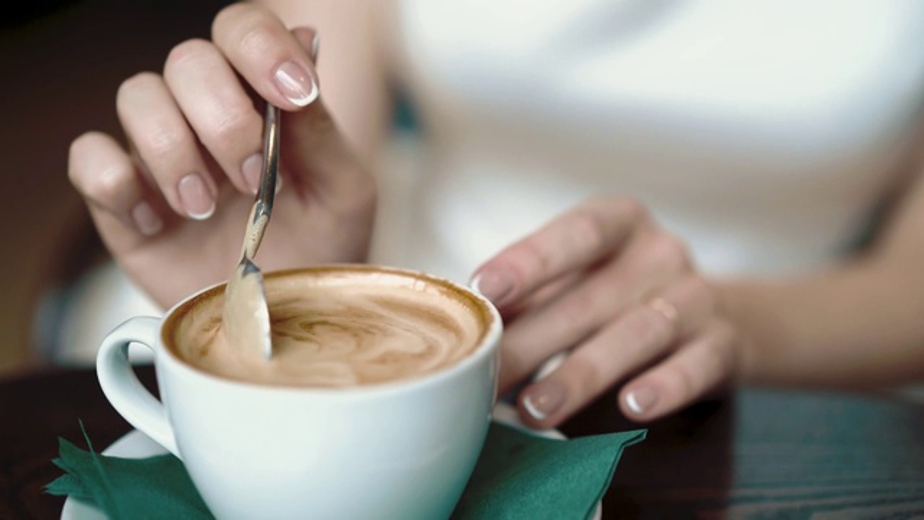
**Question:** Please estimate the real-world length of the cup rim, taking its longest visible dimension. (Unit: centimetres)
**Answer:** Approximately 9.2 cm

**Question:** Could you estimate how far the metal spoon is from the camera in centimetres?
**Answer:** Approximately 39.2 cm

